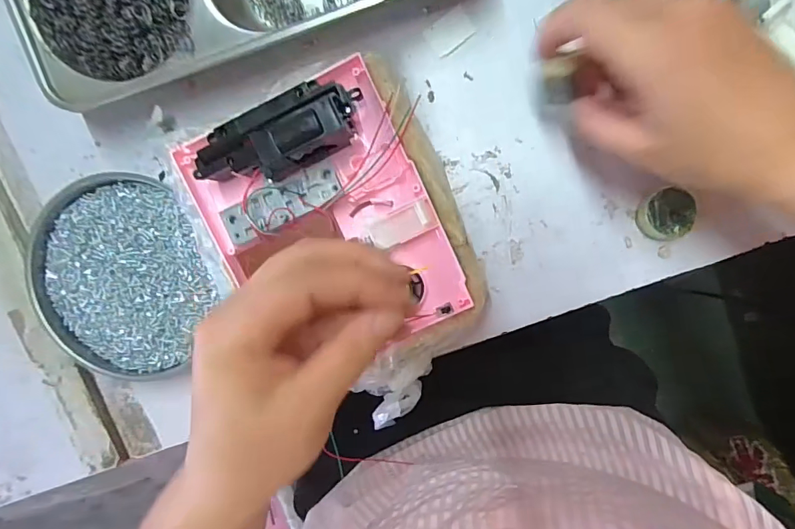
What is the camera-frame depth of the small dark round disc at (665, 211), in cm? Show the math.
Edges: (634, 214), (696, 214)
Actual size across the line of sight ≈ 4.0 cm
Size in the image = 696 - 634 = 62 px
Focal length ≈ 460 px
Distance from the camera = focal length · actual size / size in the image = 460 · 4.0 / 62 = 29.7 cm
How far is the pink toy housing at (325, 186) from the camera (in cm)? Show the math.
Edges: (294, 86), (417, 333)
Actual size across the line of sight ≈ 16.6 cm
Size in the image = √((417 - 294)² + (333 - 86)²) = 276 px
Distance from the camera = focal length · actual size / size in the image = 460 · 16.6 / 276 = 27.7 cm
